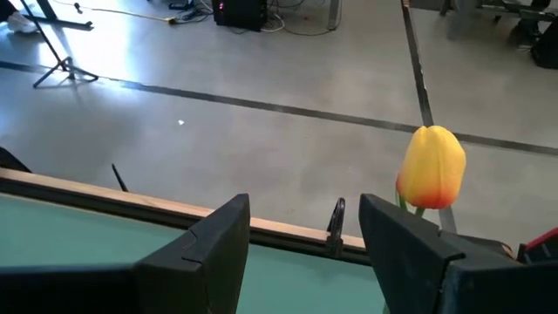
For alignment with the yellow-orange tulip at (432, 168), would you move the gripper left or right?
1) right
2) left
1)

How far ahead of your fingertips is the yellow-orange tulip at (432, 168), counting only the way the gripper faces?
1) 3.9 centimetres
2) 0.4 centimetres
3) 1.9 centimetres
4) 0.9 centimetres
1)

